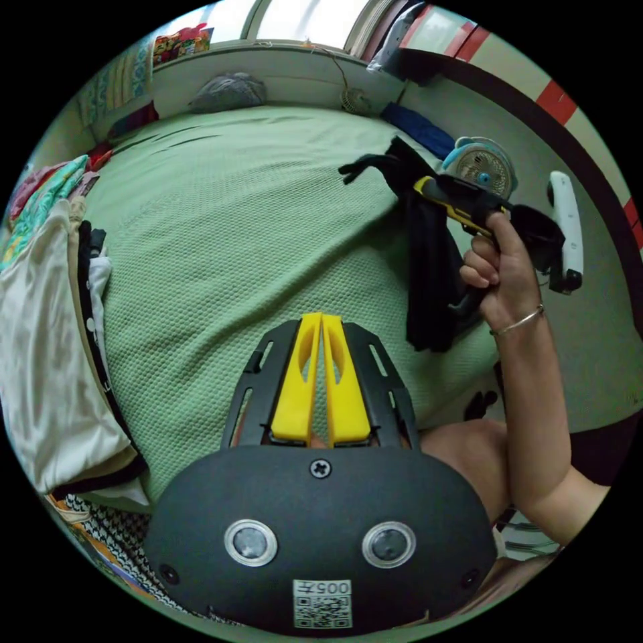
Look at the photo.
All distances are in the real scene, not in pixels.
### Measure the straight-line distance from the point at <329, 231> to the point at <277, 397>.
approximately 250 millimeters

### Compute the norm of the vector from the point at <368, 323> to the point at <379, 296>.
approximately 46 millimeters

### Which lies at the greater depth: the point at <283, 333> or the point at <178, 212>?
the point at <178, 212>

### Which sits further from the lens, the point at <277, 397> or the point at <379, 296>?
the point at <379, 296>

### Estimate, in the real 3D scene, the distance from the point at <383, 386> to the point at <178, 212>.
approximately 348 millimeters

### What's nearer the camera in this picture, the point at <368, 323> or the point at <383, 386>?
the point at <383, 386>

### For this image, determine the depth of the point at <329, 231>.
approximately 256 millimeters

